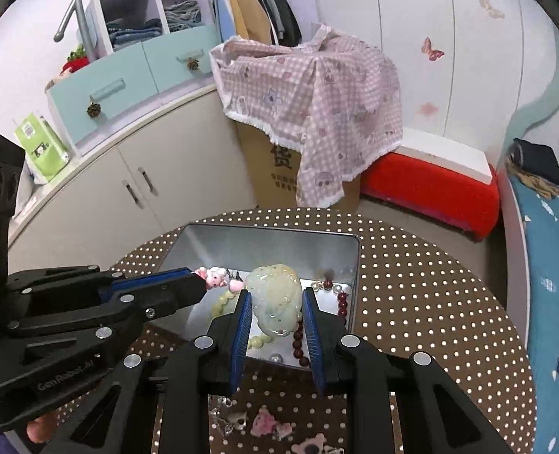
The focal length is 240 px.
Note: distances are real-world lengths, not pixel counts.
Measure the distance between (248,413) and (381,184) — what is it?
1223mm

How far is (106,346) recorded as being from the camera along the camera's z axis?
0.194 ft

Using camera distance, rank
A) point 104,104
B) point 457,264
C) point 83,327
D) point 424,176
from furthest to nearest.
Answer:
point 424,176, point 104,104, point 457,264, point 83,327

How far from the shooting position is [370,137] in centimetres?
93.9

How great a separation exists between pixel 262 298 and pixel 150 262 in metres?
0.21

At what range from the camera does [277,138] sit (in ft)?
2.47

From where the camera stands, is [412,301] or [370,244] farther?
[370,244]

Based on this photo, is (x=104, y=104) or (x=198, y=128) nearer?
(x=104, y=104)

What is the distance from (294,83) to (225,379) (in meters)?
0.75

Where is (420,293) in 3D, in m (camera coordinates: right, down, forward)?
(0.129, 0.058, 0.184)

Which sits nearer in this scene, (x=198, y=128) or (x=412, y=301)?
(x=412, y=301)

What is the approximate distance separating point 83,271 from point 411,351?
0.794ft

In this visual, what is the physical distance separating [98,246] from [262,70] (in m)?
0.81

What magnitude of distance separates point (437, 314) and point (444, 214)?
112.7 centimetres

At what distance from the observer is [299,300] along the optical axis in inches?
4.71

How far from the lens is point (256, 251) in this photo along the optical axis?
0.20m

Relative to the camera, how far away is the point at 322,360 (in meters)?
0.07

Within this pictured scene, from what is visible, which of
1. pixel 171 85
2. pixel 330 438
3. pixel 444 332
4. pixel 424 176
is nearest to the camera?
pixel 330 438

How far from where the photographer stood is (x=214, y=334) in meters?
0.08

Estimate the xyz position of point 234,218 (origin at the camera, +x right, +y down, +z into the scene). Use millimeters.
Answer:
(-56, -11, 295)

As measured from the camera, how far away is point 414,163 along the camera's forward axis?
0.97 meters

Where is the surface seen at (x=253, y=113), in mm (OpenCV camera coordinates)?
(-97, -428, 818)

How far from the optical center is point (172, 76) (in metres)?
0.74
